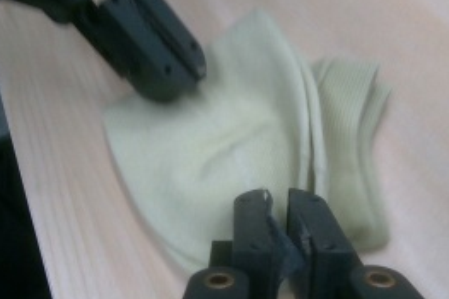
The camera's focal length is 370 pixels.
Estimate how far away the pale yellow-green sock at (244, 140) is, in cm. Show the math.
Real size ≈ 10.5 cm
Endpoints: (113, 157), (377, 123)
Size in pixels = sqrt((377 - 113)^2 + (157 - 123)^2) = 266 px
Distance from the camera = focal length * real size / size in pixels = 370 * 10.5 / 266 = 14.6 cm
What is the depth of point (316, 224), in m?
0.081
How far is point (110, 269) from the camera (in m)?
0.131
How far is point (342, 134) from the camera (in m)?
0.137
